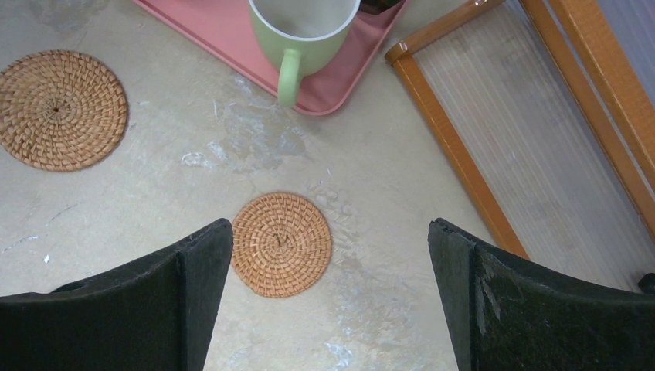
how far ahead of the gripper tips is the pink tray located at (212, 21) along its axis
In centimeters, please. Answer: 24.3 centimeters
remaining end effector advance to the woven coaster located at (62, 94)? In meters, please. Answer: 0.167 meters
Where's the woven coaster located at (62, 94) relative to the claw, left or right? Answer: left
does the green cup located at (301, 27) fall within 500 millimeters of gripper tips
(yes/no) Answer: yes
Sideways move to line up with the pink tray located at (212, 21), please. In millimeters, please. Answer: left by 114 millimeters
